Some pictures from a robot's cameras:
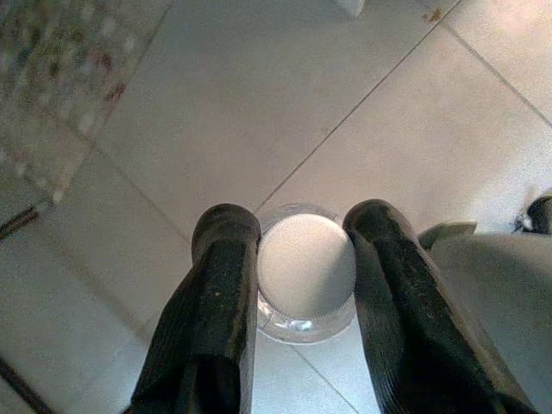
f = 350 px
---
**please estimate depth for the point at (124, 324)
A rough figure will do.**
30 inches

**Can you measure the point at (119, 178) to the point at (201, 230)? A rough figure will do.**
27 inches

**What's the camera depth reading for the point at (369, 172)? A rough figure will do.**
24 inches

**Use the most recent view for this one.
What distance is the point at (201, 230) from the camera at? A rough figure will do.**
4 inches

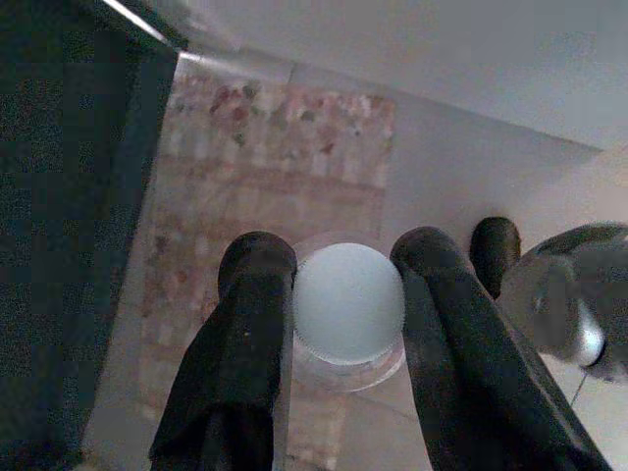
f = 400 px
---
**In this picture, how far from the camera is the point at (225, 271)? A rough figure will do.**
3 inches

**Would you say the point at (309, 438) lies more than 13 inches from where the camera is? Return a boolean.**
true

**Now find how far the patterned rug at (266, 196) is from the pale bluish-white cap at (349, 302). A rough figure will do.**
23 inches

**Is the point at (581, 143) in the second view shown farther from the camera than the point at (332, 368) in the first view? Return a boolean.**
false

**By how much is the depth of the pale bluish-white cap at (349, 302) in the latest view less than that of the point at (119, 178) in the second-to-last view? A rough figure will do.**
24 inches

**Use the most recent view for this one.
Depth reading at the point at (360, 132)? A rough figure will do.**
25 inches

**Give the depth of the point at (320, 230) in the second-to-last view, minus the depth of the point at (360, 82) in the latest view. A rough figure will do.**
-21 inches

